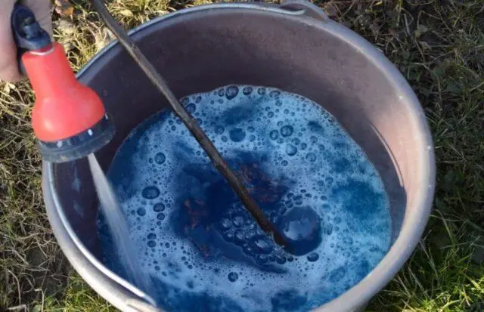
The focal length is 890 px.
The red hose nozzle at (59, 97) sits 728 millimetres from the camera.
